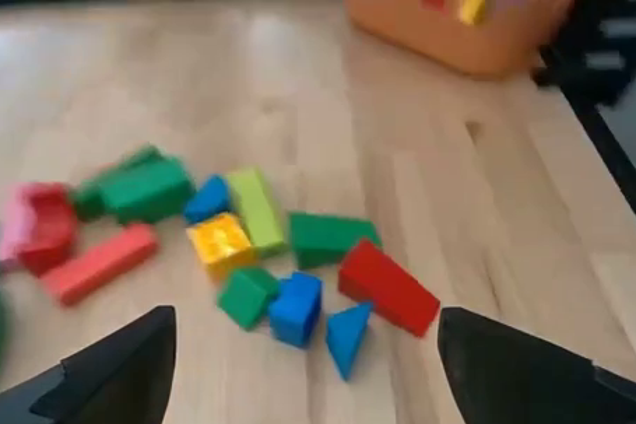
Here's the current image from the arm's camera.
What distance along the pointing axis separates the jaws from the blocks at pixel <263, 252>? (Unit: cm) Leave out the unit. 19.3
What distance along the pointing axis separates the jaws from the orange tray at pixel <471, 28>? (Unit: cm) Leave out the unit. 31.6
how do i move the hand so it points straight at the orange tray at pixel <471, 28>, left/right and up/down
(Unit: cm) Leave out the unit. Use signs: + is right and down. 15.9, -10.6
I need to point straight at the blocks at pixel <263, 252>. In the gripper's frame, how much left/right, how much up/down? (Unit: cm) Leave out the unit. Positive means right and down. -1.2, 4.7
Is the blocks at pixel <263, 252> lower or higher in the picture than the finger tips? higher
